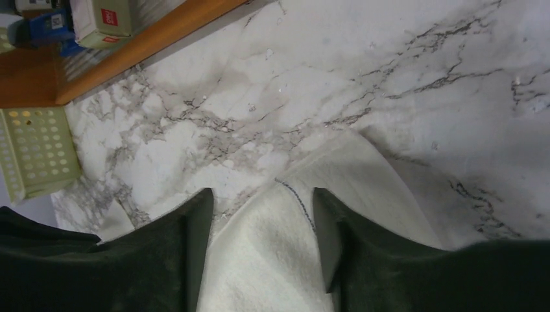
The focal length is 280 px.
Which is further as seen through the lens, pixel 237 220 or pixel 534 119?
pixel 237 220

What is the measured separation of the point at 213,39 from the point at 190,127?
84 mm

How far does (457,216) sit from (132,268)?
14.0 cm

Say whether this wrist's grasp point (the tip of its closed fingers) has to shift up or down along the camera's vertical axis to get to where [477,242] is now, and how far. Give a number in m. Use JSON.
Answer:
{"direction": "down", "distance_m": 0.023}

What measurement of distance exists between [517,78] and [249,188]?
175mm

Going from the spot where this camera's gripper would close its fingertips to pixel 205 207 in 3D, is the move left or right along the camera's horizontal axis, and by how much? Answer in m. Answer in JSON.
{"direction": "left", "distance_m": 0.025}

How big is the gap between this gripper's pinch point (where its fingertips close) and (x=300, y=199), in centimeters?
5.3

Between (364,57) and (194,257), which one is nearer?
(194,257)

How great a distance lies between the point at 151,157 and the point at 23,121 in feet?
1.009

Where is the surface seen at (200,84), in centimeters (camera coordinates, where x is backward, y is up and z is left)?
(-24.3, 6.4, 6.6)

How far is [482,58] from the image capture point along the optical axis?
11.8 centimetres

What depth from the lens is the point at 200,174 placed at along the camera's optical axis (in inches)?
10.56

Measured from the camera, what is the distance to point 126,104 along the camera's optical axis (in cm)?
34.2

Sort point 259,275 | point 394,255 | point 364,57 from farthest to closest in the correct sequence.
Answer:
1. point 259,275
2. point 364,57
3. point 394,255

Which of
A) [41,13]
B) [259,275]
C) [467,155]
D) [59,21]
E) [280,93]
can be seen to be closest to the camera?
[467,155]

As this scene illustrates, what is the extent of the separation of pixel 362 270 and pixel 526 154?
99 mm

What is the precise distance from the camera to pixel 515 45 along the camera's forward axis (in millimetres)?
111

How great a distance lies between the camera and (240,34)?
0.204 meters

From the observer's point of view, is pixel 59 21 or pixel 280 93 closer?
pixel 280 93

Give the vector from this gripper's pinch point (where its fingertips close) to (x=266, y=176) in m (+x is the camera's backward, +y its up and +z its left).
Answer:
(-0.063, 0.004, 0.001)

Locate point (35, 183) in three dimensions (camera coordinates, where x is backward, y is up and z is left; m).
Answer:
(-0.471, -0.043, 0.410)

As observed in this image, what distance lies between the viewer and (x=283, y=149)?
19.8 centimetres

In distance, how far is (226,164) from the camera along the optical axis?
241 millimetres

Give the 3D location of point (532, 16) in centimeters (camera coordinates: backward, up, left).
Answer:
(-10.7, 5.4, -9.8)

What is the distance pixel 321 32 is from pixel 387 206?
106 mm

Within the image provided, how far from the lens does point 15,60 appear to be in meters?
0.410

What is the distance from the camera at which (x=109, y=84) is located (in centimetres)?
36.2
